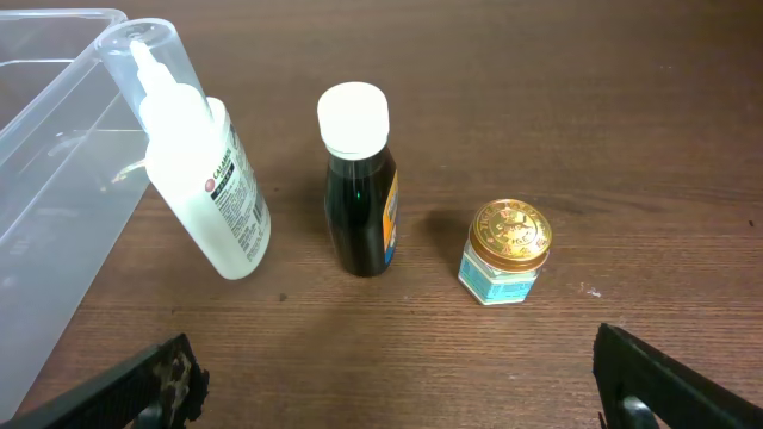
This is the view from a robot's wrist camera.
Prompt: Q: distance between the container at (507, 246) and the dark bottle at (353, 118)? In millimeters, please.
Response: About 95 millimeters.

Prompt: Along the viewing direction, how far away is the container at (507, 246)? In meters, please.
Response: It's about 0.19 meters away.

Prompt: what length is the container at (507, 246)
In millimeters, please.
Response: 60 millimeters or so.

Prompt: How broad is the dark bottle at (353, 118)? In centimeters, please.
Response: It measures about 4 centimeters.

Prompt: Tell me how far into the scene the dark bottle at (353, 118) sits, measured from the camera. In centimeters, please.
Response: Close to 16 centimeters.

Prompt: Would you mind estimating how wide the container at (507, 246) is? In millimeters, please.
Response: It's about 38 millimeters across.

